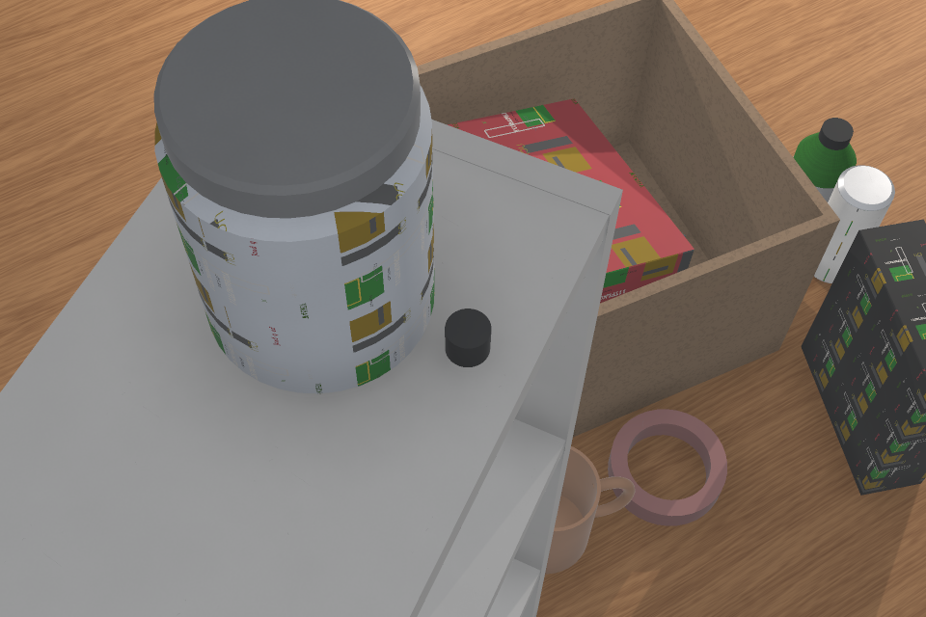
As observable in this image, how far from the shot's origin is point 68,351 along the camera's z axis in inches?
18.02

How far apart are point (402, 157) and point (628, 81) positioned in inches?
36.18

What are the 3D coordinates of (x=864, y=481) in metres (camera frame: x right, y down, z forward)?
(0.365, 0.157, 1.112)

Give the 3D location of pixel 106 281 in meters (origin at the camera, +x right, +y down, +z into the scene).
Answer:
(-0.138, -0.010, 0.474)

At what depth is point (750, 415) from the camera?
45.99 inches

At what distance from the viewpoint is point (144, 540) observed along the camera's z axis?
1.376ft

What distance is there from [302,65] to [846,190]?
873mm

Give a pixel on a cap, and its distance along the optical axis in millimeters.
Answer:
[468,337], 446 millimeters

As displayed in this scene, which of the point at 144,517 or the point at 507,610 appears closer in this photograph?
the point at 144,517

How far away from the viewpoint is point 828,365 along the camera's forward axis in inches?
45.25

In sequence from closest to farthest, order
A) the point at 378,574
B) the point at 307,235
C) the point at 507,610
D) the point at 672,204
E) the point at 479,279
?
the point at 307,235 → the point at 378,574 → the point at 479,279 → the point at 507,610 → the point at 672,204

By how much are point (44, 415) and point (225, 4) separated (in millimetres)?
1083

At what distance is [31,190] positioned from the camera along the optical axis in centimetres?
129.7

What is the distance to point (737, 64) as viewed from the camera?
4.602 ft

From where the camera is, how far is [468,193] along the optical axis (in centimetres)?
49.8

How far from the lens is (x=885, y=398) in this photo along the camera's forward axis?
1040 millimetres

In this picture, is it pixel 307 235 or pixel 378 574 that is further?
pixel 378 574

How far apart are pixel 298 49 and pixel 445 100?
77.8 centimetres
